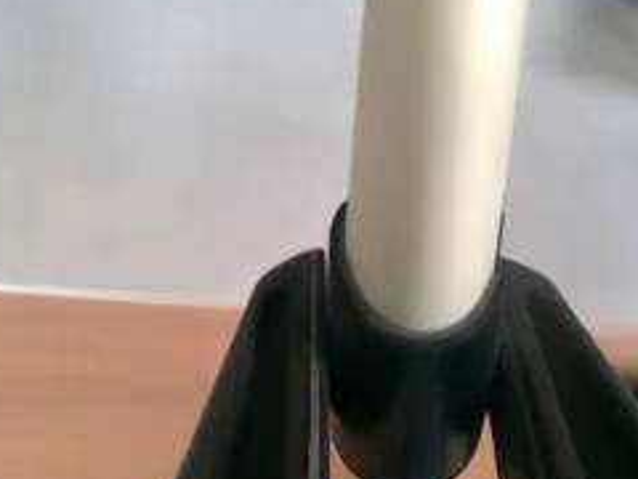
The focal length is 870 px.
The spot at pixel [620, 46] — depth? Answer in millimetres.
811 mm
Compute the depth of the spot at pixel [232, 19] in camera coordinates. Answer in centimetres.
70.0 cm
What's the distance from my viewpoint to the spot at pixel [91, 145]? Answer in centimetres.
73.4 cm
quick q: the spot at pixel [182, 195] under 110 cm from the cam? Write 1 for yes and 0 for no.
1
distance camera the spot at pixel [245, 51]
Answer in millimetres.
722 mm
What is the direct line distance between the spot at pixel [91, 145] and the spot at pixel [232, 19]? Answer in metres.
0.157 m
